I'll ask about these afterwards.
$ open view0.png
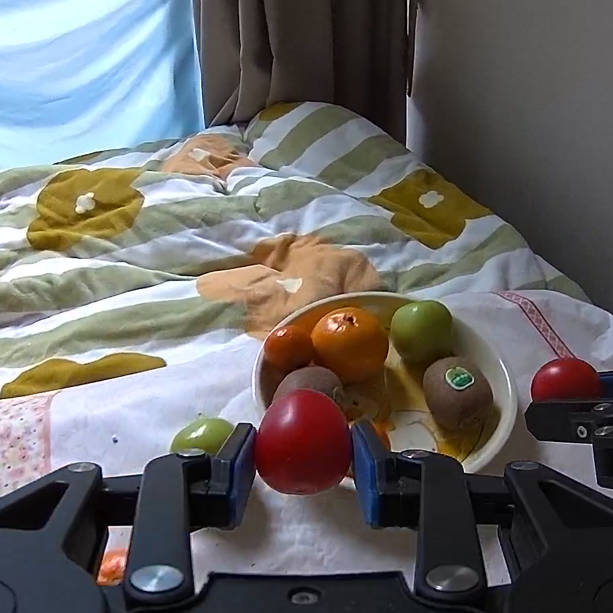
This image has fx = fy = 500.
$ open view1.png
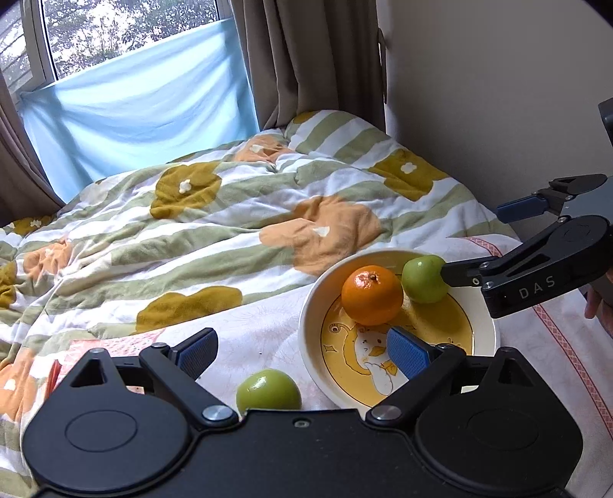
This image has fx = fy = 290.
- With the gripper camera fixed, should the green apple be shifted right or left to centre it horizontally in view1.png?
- left
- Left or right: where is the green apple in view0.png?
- right
